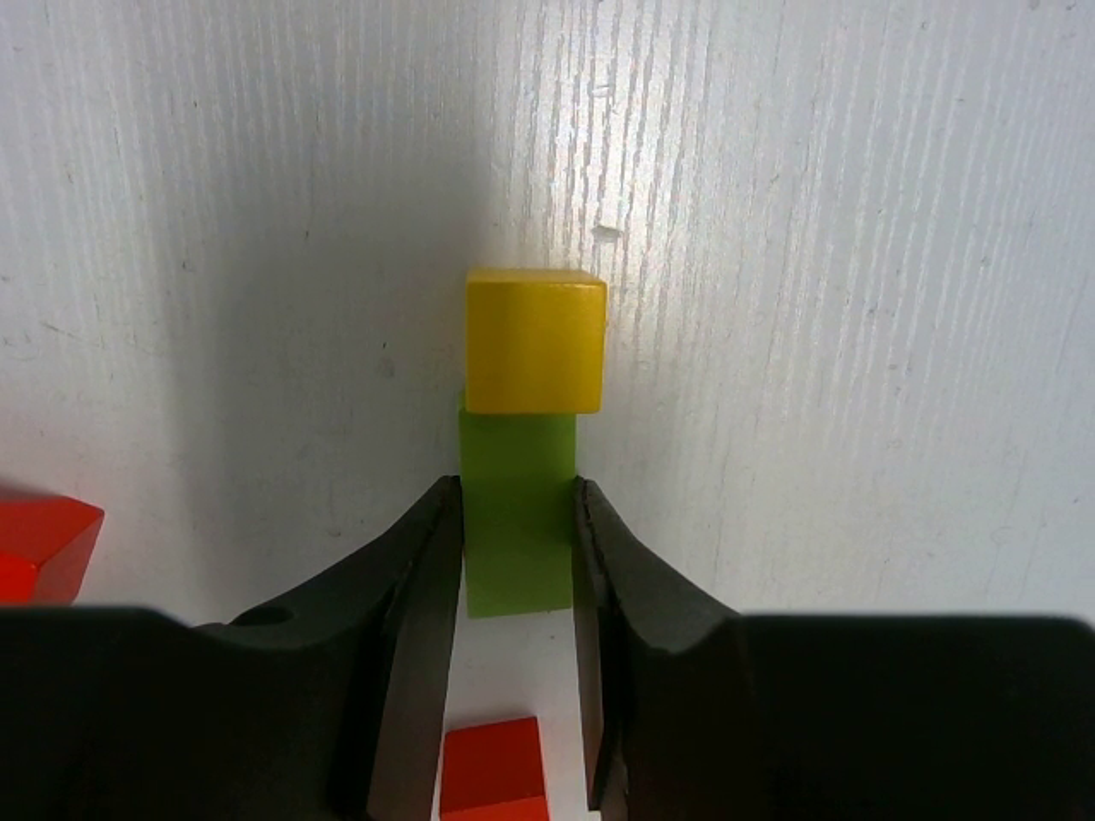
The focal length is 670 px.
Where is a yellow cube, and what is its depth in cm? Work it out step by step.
Pixel: (534, 320)
Edges: (467, 341), (603, 341)
Span in pixels = 603 - 467 = 136 px
Real span ≈ 2.4 cm
Distance = focal length * real span / span in pixels = 670 * 2.4 / 136 = 11.8 cm
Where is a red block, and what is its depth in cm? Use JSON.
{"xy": [491, 768], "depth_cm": 16.1}
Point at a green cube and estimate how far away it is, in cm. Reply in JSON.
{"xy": [519, 471], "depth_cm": 14.0}
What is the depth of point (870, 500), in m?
0.164
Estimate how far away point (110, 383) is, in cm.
13.9
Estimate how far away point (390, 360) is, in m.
0.143
